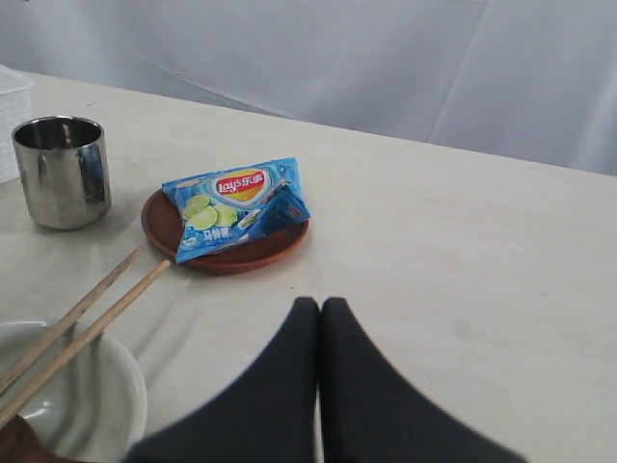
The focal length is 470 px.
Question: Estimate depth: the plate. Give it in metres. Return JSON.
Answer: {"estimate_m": 0.408}

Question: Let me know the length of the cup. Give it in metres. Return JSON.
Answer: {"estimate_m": 0.099}

